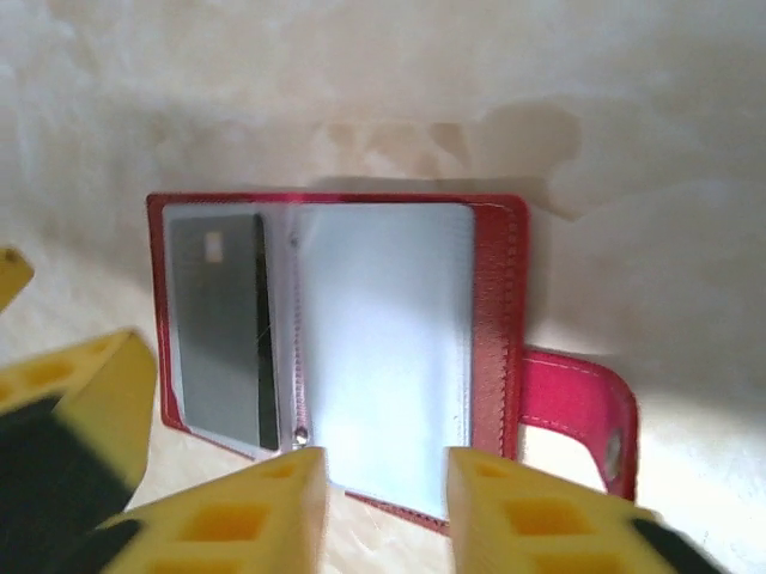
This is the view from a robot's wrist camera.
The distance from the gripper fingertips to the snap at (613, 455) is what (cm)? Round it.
6 cm
